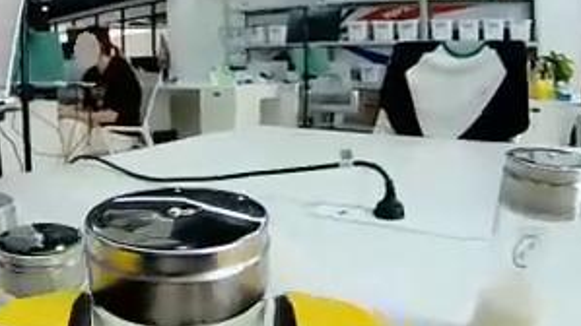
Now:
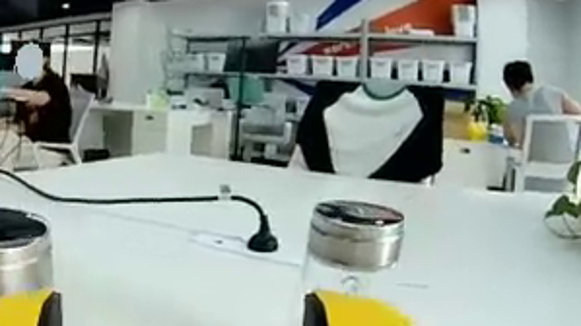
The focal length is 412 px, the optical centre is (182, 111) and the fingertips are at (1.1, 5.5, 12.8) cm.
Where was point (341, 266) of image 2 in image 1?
[536, 216]
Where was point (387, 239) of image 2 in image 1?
out of view
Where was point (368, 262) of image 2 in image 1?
[566, 209]
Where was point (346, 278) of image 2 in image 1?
[528, 233]
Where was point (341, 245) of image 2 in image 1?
[538, 191]
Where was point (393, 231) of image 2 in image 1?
out of view
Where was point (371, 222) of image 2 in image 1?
[560, 167]
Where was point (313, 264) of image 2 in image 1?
[507, 216]
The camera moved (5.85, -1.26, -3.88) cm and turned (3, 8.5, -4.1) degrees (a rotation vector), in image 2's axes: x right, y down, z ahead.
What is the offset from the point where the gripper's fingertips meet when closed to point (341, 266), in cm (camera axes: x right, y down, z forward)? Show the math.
In image 1: (536, 216)
Lens distortion: too large to triangulate
Depth by eye ~ 18.8 cm
Right of the camera ~ 8.1 cm
Down from the camera ~ 7.9 cm
Offset = (right, down, depth) - fingertips = (8.1, 7.9, 18.8) - (1.1, 5.5, 12.8) = (7.0, 2.4, 6.0) cm
Between the fingers? no
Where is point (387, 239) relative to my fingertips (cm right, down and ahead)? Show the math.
In image 1: out of view, so can't triangulate
Depth by eye ~ 18.2 cm
Right of the camera ~ 10.4 cm
Down from the camera ~ 6.5 cm
Offset = (right, down, depth) - fingertips = (10.4, 6.5, 18.2) - (1.1, 5.5, 12.8) = (9.3, 1.0, 5.4) cm
Between the fingers? no
